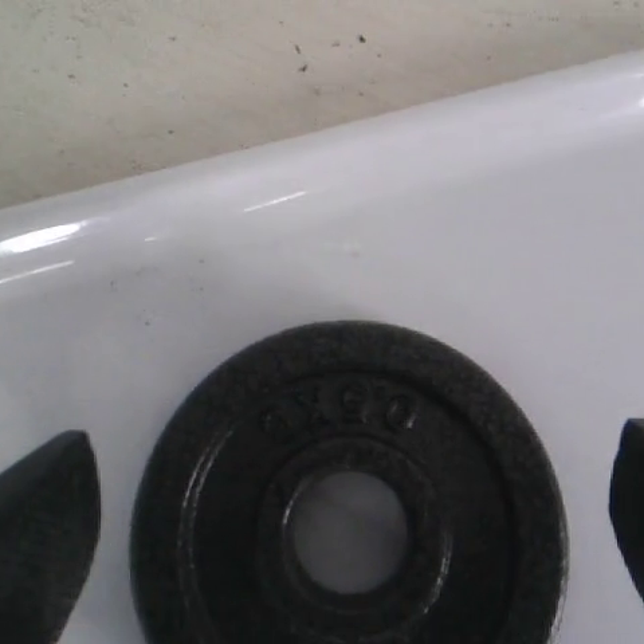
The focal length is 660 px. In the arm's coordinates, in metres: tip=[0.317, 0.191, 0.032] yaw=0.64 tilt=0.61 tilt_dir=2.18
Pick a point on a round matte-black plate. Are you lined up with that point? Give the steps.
Round matte-black plate: pixel (474, 456)
Spot straight below the gripper: (360, 476)
Error right in the image ≈ 0.024 m
Error up in the image ≈ 0.004 m
Image right, in the arm's axes = (cos(yaw), sin(yaw)) = (cos(0.64), sin(0.64)) = (0.802, 0.597)
Image up, in the arm's axes = (-sin(yaw), cos(yaw)) = (-0.597, 0.802)
Move = error right × image right + error up × image up = 0.024 × (0.802, 0.597) + 0.004 × (-0.597, 0.802) = (0.017, 0.018) m
Goal = tip + move = (0.317, 0.191) + (0.017, 0.018) = (0.334, 0.209) m
Distance to move = √(0.017² + 0.018²) = 0.025 m
Lined up (within 0.02 m)? 0.025 ≥ 0.02, so no
